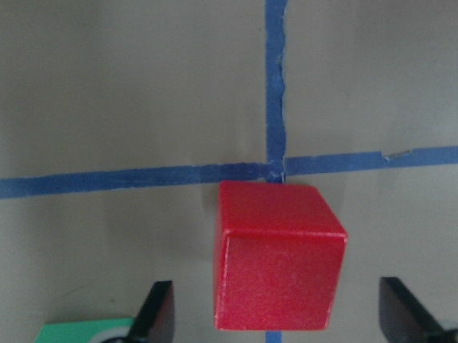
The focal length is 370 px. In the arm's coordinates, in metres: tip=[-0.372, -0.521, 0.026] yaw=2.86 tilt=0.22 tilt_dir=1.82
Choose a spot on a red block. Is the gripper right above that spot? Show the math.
Red block: at (281, 238)
Going straight down, the gripper lands at: (274, 290)
Gap right in the image ≈ 0.002 m
Gap up in the image ≈ 0.031 m
Image right, in the arm's axes = (cos(yaw), sin(yaw)) = (cos(2.86), sin(2.86)) = (-0.961, 0.278)
Image up, in the arm's axes = (-sin(yaw), cos(yaw)) = (-0.278, -0.961)
Move = gap right × image right + gap up × image up = 0.002 × (-0.961, 0.278) + 0.031 × (-0.278, -0.961) = (-0.011, -0.029) m
Goal = tip + move = (-0.372, -0.521) + (-0.011, -0.029) = (-0.383, -0.550) m
Distance to move = √((-0.011)² + (-0.029)²) = 0.031 m
Lined up (within 0.02 m)? 0.031 ≥ 0.02, so no
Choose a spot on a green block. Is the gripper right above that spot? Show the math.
Green block: at (65, 335)
Going straight down, the gripper lands at: (274, 290)
Gap right in the image ≈ -0.104 m
Gap up in the image ≈ -0.040 m
Image right, in the arm's axes = (cos(yaw), sin(yaw)) = (cos(2.86), sin(2.86)) = (-0.961, 0.278)
Image up, in the arm's axes = (-sin(yaw), cos(yaw)) = (-0.278, -0.961)
Move = gap right × image right + gap up × image up = -0.104 × (-0.961, 0.278) + (-0.040) × (-0.278, -0.961) = (0.111, 0.010) m
Goal = tip + move = (-0.372, -0.521) + (0.111, 0.010) = (-0.261, -0.511) m
Distance to move = √(0.111² + 0.010²) = 0.111 m
Lined up (within 0.02 m)? 0.111 ≥ 0.02, so no
